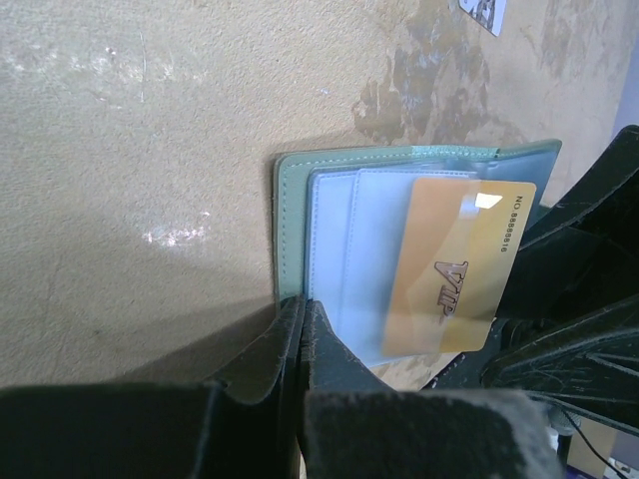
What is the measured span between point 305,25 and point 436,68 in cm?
8.7

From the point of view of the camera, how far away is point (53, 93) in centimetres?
8.2

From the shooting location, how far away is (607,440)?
0.720 m

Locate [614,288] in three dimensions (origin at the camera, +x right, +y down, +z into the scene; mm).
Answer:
(133, 21, 178)

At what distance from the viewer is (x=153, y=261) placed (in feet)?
0.352

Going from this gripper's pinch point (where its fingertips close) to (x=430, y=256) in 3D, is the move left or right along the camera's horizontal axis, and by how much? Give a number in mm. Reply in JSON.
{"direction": "right", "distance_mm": 51}

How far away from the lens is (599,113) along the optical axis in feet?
1.567

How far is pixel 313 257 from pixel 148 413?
112 millimetres

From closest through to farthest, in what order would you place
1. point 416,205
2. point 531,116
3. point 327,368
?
point 327,368 → point 416,205 → point 531,116

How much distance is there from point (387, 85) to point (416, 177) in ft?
0.149

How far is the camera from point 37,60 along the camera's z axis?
7.9cm

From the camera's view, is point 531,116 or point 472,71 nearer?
point 472,71

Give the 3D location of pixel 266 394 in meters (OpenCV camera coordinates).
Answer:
(-0.010, 0.025, 0.063)

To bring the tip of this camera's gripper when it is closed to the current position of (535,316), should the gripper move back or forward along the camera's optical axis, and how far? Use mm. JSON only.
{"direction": "forward", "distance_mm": 47}

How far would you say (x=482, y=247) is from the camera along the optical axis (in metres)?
0.163

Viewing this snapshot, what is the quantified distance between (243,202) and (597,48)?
0.448 m

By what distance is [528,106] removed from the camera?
0.950 ft

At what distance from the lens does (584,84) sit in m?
0.392

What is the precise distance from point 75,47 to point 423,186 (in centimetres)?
11.4

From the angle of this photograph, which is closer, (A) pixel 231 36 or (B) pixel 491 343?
(A) pixel 231 36

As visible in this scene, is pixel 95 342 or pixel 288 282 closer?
pixel 95 342

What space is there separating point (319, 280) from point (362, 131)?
63 mm

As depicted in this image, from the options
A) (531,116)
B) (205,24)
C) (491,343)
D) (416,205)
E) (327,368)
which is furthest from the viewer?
(491,343)

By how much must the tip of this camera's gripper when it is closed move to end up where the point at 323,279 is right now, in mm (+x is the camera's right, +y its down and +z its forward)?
(7, -10, 1)

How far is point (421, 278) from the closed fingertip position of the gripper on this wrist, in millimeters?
52

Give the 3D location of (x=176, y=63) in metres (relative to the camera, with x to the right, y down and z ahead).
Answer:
(-0.038, -0.046, 0.099)

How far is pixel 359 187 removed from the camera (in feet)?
0.462
